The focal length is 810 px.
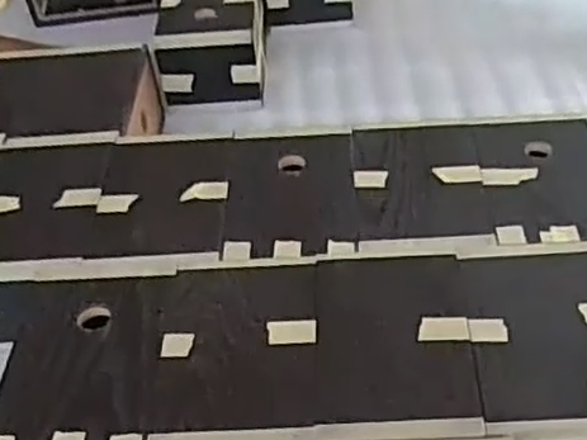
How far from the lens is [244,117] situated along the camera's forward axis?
119.6 cm

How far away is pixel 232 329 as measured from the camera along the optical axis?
2.402 feet

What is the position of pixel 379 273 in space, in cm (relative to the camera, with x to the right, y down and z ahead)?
(8.2, 5.1, 76.7)

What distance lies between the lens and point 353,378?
679 millimetres

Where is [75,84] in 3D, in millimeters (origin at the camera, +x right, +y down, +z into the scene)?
(-275, -169, 1090)

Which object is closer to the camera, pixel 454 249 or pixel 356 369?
pixel 356 369

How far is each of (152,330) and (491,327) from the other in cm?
30.2

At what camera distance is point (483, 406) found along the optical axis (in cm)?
64.6

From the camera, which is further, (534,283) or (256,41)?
(256,41)

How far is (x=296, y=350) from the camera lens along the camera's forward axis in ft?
2.32

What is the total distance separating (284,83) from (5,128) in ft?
1.39

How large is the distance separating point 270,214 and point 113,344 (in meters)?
0.22

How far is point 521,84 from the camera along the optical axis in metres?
1.24

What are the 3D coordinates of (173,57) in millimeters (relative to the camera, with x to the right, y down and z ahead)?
(-167, -224, 1198)

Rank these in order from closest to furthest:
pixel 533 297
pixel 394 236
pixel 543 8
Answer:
1. pixel 533 297
2. pixel 394 236
3. pixel 543 8

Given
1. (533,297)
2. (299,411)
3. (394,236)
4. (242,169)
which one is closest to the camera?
(299,411)

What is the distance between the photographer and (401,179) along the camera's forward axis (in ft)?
2.88

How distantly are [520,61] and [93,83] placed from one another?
2.105 ft

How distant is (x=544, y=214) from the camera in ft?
2.68

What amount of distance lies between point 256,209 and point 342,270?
13.8 cm

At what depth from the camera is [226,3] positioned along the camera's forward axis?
124.8 cm

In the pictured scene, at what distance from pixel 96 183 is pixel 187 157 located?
10.1 centimetres

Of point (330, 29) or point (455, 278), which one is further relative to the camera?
point (330, 29)
